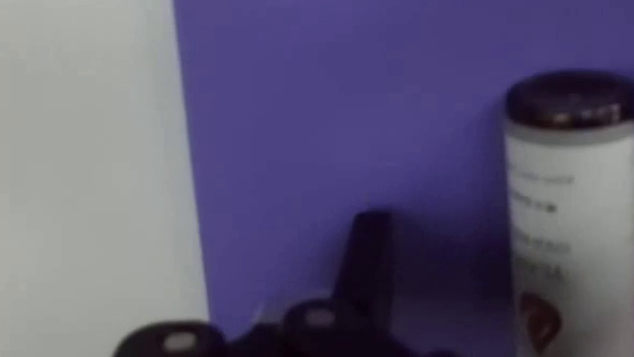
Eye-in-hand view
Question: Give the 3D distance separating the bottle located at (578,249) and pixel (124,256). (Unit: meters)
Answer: 0.098 m

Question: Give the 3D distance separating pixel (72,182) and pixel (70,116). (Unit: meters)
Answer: 0.015 m

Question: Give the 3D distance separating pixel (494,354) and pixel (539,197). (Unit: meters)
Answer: 0.054 m

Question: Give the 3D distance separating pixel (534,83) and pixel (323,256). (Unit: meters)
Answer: 0.058 m

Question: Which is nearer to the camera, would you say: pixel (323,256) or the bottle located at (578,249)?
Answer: the bottle located at (578,249)

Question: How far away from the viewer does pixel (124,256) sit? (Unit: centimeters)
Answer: 17.9 cm

